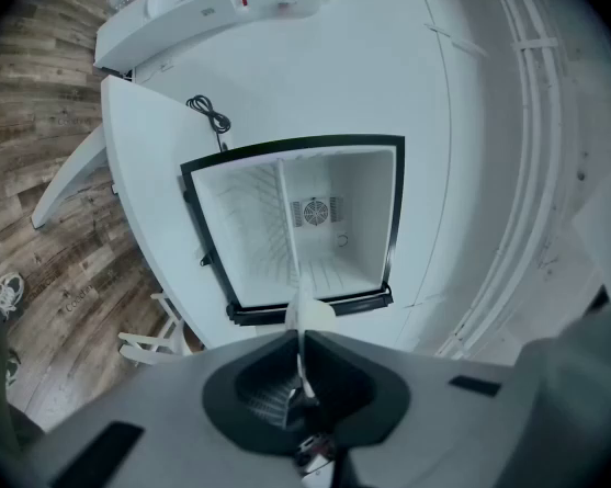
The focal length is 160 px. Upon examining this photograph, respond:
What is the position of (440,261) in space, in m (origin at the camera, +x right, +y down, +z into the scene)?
(1.278, 0.158, 1.318)

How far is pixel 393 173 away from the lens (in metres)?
0.316

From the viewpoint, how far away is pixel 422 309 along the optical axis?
1.643 m

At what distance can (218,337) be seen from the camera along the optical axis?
1.181 ft

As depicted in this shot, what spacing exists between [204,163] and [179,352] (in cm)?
71.8

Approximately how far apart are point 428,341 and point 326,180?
3.134 meters

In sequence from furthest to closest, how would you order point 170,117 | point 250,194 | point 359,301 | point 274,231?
point 274,231
point 250,194
point 359,301
point 170,117

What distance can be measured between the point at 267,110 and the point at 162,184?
626 millimetres

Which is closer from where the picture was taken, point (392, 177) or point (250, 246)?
point (392, 177)

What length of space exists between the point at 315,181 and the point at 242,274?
365 millimetres

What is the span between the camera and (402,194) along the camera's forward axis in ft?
1.111

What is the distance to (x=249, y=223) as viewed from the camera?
547mm

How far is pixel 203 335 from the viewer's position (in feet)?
1.000

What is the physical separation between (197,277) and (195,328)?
4.43 inches

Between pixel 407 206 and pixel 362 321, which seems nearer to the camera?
pixel 407 206

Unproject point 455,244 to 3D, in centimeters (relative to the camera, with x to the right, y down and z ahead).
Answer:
(139.4, -1.0, 123.6)

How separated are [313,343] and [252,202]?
0.502 m

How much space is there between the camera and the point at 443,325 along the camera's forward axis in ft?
6.322

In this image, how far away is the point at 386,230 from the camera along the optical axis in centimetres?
38.2

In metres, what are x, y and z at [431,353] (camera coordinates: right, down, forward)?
(2.161, 1.853, 2.102)

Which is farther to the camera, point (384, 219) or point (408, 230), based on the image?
point (408, 230)

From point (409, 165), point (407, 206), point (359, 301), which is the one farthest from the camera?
point (407, 206)

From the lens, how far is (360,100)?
627 mm
